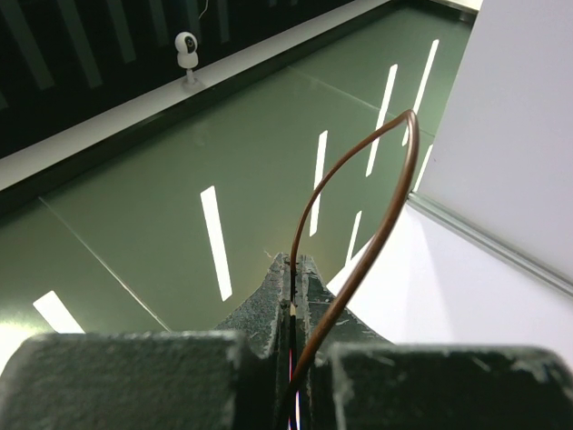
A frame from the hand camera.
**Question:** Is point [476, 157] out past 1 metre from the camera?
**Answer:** No.

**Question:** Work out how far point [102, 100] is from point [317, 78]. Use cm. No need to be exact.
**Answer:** 92 centimetres.

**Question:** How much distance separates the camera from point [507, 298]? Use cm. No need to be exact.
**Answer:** 87 centimetres.

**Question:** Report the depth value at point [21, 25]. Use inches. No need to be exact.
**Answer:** 44 inches.

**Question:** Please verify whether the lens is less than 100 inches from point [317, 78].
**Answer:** Yes.

